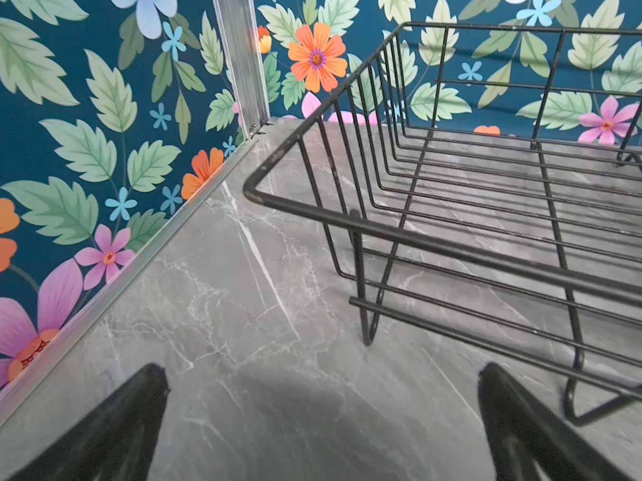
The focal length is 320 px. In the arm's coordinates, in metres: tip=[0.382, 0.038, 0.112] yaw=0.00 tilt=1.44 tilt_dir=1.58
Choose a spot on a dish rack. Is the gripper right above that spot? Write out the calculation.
Dish rack: pixel (636, 243)
Going straight down, the gripper lands: below the picture
Offset right in the picture ≈ 0.247 m
Offset up in the picture ≈ 0.138 m
Picture right, in the arm's axes = (cos(yaw), sin(yaw)) = (cos(0.00), sin(0.00)) = (1.000, 0.000)
Picture up, in the arm's axes = (-sin(yaw), cos(yaw)) = (0.000, 1.000)
Move = offset right * picture right + offset up * picture up = 0.247 * (1.000, 0.000) + 0.138 * (0.000, 1.000) = (0.247, 0.138) m
Goal = tip + move = (0.382, 0.038) + (0.247, 0.138) = (0.629, 0.176) m
Length of the move = sqrt(0.247^2 + 0.138^2) = 0.283 m
Lined up (within 0.02 m)? 0.283 >= 0.02, so no
